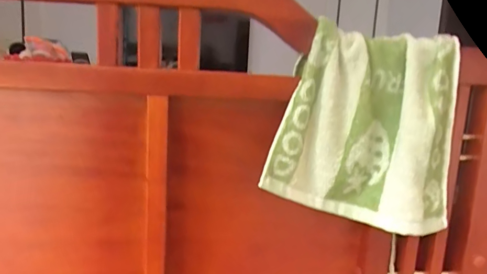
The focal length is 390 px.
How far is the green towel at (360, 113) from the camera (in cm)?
52.7
